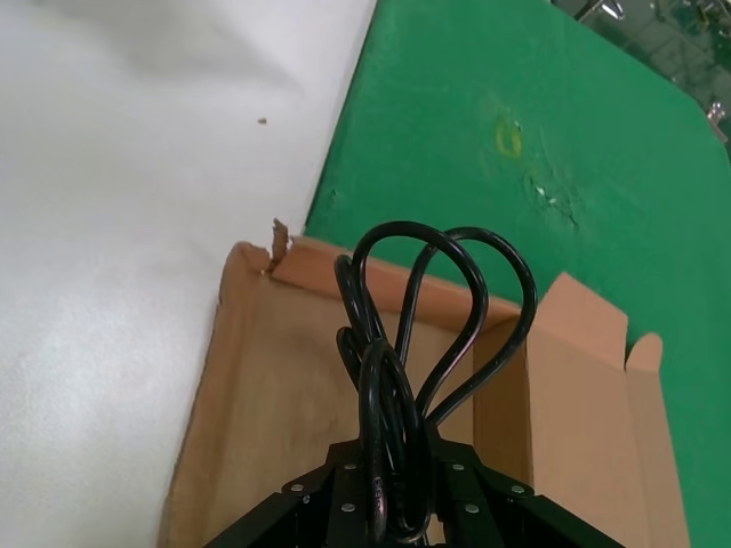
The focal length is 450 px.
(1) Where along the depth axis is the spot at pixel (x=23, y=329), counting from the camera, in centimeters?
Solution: About 24.0 centimeters.
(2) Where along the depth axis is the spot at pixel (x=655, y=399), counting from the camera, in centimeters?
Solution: About 42.6 centimeters.
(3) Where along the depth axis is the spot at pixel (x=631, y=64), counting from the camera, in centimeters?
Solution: About 65.9 centimeters.
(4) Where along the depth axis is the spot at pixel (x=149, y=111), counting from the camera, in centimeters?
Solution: About 31.5 centimeters.
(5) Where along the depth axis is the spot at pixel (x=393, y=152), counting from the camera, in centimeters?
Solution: About 39.2 centimeters.
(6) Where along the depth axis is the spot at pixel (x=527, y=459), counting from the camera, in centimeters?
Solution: About 28.5 centimeters.
